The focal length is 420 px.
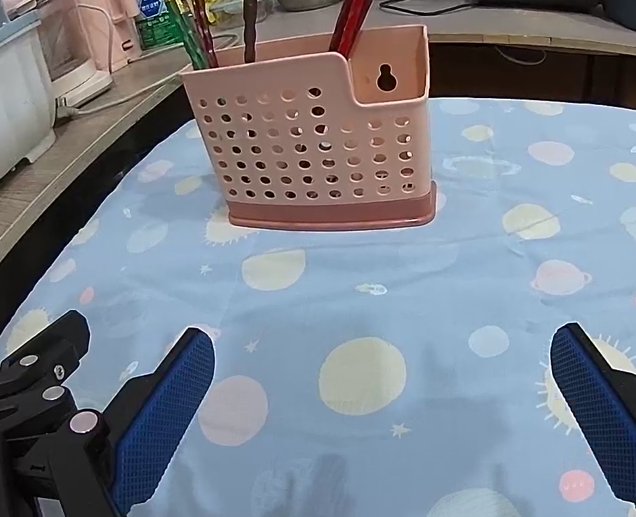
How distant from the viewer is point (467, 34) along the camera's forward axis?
1.909ft

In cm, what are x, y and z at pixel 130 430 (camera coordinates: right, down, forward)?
(-4.0, 3.6, 7.6)

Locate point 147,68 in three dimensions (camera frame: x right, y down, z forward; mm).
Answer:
(-319, -326, 656)

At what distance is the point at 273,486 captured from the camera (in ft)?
0.68

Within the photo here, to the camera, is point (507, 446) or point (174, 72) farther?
point (174, 72)

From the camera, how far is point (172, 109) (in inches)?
25.12

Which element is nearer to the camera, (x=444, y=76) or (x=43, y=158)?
(x=43, y=158)

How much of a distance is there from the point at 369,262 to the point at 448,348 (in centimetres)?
9.2

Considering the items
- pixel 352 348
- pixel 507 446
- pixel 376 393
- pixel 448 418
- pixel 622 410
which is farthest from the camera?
pixel 352 348

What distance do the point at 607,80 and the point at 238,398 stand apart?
850 mm

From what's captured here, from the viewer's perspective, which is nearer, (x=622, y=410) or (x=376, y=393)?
(x=622, y=410)

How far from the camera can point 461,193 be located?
13.44 inches

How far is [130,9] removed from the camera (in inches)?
25.43

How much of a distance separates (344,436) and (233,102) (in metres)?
0.23

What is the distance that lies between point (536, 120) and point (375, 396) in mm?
360

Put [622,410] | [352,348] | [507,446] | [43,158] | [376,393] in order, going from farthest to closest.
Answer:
[43,158] → [352,348] → [376,393] → [507,446] → [622,410]

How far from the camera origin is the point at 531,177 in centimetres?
33.6

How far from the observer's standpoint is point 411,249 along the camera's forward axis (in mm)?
308

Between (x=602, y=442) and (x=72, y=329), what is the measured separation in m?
0.18

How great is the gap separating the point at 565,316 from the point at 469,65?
61.0cm

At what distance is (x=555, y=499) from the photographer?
161mm

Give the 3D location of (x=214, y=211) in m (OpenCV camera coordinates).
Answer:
(-0.101, -0.044, 0.400)

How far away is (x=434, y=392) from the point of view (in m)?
0.23
